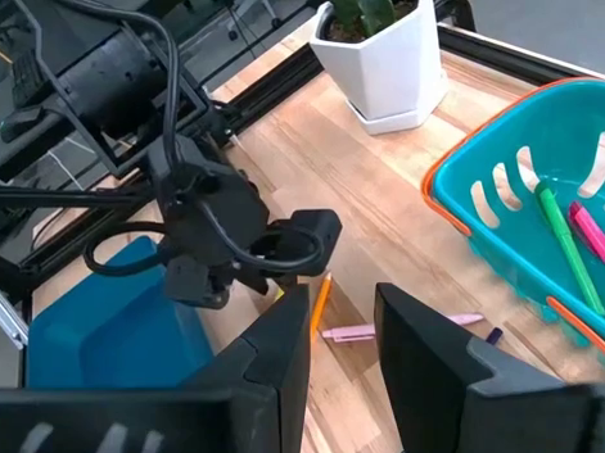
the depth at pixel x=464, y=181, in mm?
The camera is 362 mm from pixel x=464, y=181.
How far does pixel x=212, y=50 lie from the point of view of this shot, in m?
3.273 m or so.
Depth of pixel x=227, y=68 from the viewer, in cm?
Roughly 299.3 cm from the viewpoint.
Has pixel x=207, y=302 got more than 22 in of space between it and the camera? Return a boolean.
false
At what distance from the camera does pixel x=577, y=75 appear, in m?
Somewhere near 0.445 m.
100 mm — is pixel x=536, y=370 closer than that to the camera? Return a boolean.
true
